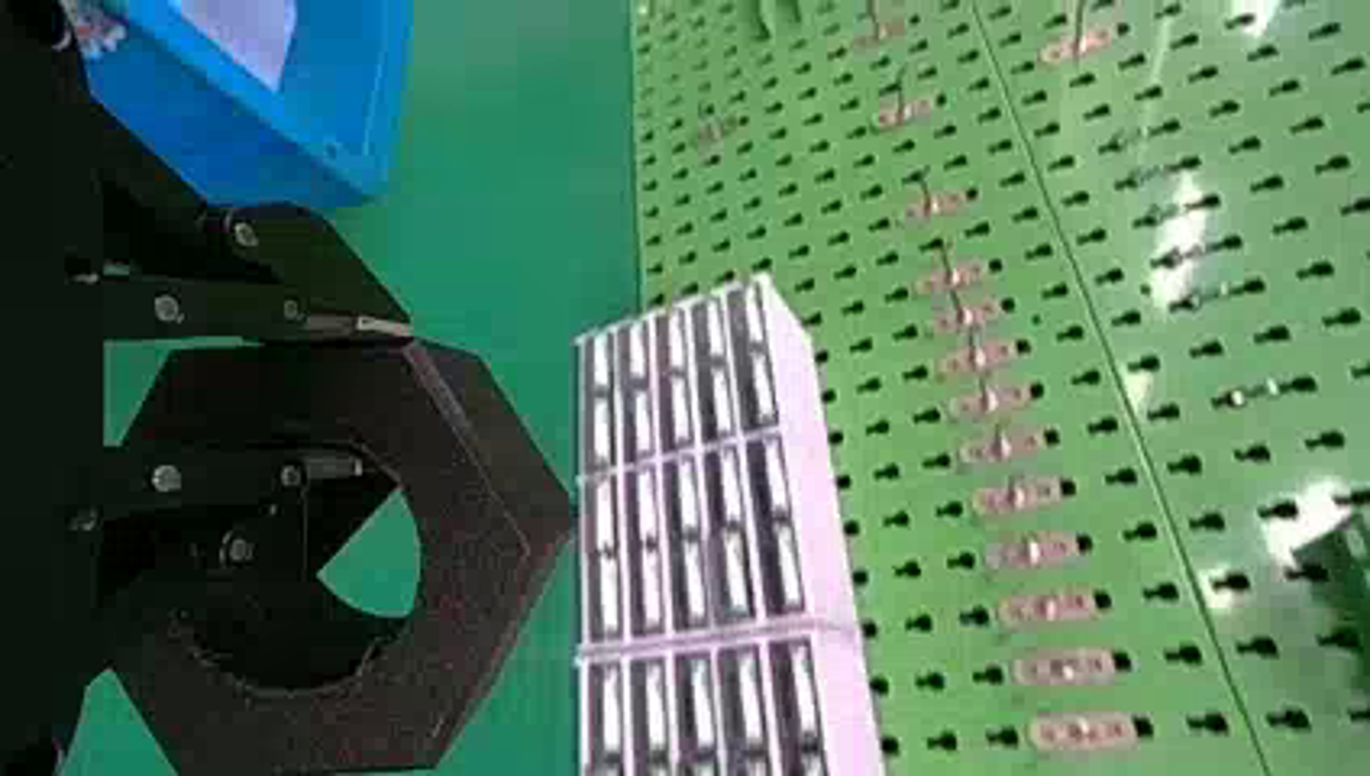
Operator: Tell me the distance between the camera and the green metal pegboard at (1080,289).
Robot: roughly 0.688 meters
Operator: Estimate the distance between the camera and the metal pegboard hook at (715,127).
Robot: roughly 1.001 meters
